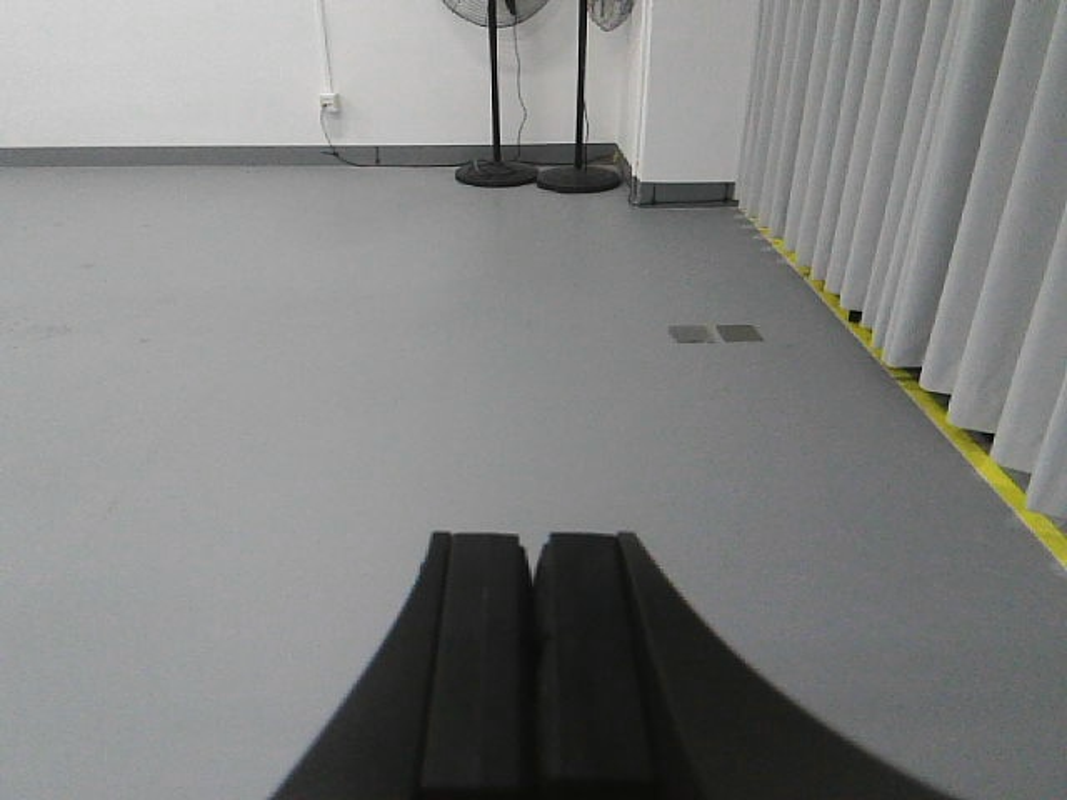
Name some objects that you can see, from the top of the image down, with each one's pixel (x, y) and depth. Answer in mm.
- white wall outlet: [330, 102], 4079 mm
- white curtain: [911, 155], 2048 mm

